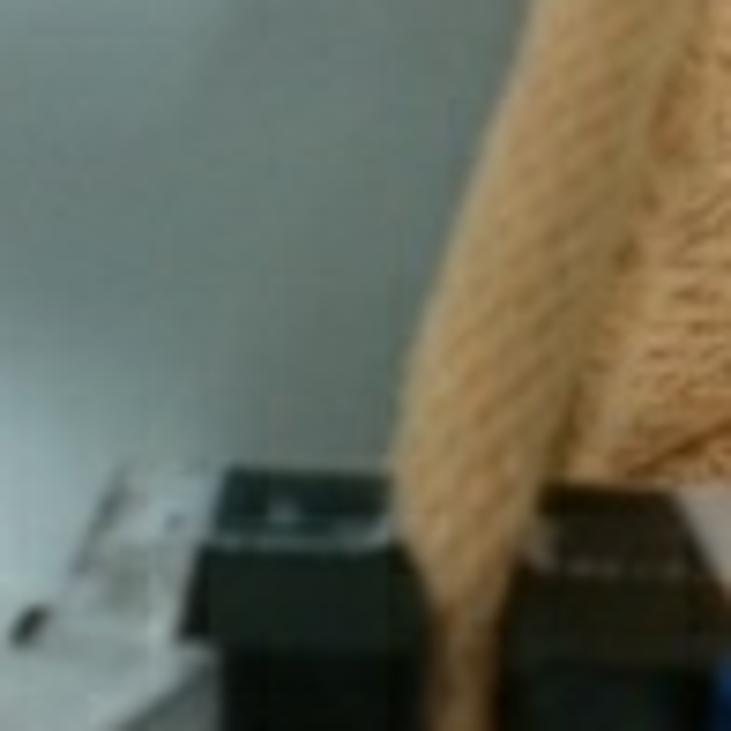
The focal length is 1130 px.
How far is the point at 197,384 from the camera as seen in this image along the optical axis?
0.122 meters

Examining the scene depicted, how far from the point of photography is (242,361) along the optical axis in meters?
0.122

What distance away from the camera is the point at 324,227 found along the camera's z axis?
119 millimetres

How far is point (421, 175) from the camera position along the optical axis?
118 mm

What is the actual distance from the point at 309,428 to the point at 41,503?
0.100ft

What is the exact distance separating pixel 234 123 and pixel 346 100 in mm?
12

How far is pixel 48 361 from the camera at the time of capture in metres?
0.122

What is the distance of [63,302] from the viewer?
0.395ft

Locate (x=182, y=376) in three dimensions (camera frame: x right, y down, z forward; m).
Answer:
(-0.020, 0.001, 0.122)

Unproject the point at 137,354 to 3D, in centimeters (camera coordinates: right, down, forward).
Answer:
(-2.4, -0.1, 12.2)

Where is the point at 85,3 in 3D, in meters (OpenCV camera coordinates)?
(-0.027, -0.036, 0.114)

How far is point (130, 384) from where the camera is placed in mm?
122

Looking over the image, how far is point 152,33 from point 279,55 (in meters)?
0.013

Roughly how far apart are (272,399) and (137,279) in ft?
0.062

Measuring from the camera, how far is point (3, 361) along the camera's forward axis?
4.80 inches

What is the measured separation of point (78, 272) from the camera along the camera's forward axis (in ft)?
0.393

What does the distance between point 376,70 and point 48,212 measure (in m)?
0.037

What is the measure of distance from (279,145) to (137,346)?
26mm
